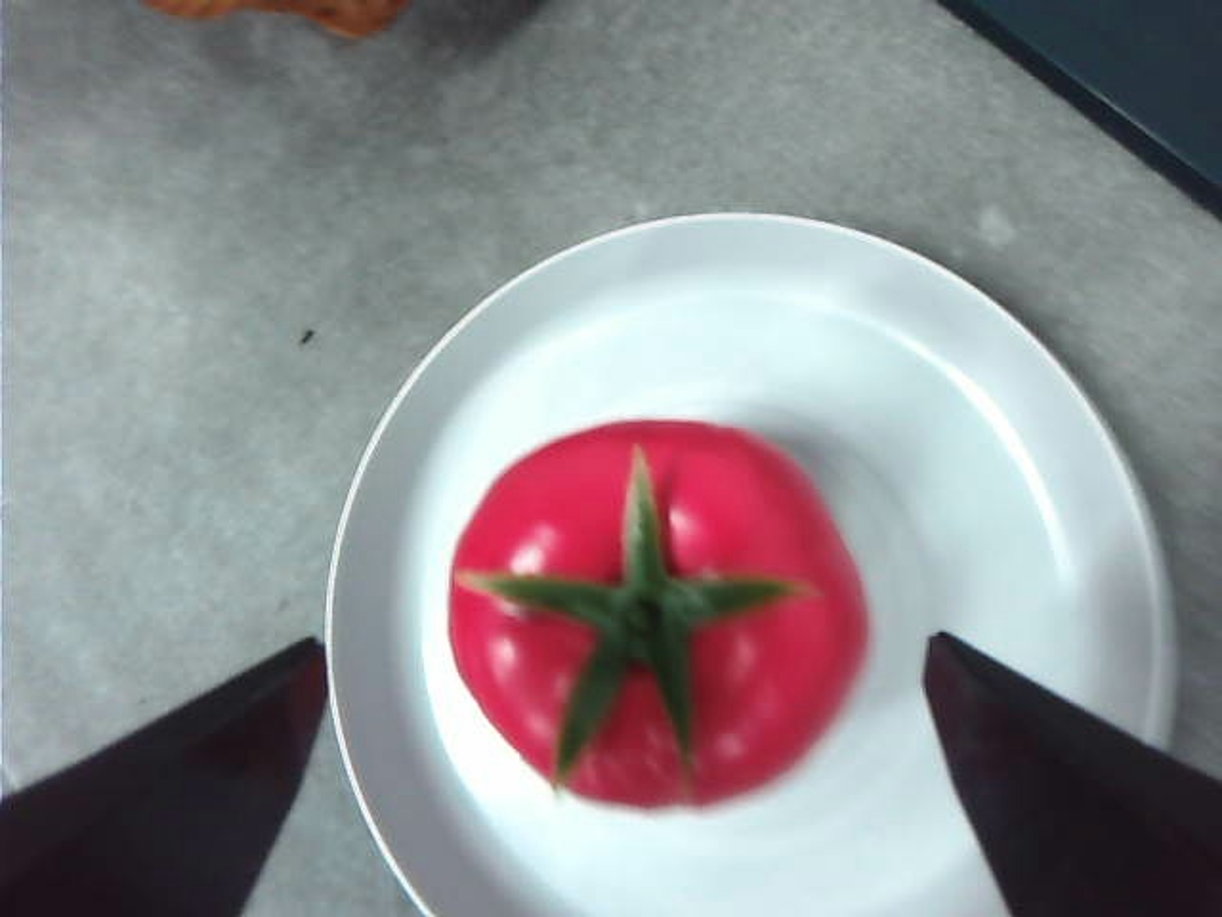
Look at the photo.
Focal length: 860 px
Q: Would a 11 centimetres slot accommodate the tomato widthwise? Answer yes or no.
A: Yes.
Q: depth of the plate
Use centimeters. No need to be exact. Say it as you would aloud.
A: Twenty centimetres.
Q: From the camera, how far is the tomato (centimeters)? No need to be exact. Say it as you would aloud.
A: Fifteen centimetres.
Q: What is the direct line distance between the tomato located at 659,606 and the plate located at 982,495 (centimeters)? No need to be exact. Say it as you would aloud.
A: Nine centimetres.
